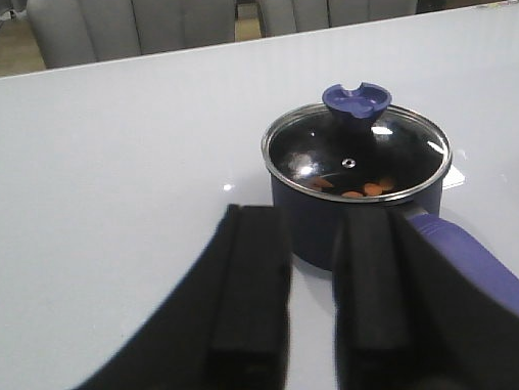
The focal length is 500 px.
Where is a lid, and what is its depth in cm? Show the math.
Location: (369, 154)
Endpoints: (262, 148), (445, 138)
Apparent span = √((445 - 262)² + (148 - 138)²) = 183 px
Actual span ≈ 16.8 cm
Distance from the camera = focal length × actual span / apparent span = 500 × 16.8 / 183 = 45.9 cm
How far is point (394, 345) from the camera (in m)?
0.078
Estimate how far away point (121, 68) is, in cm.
85.0
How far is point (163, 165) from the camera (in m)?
0.590
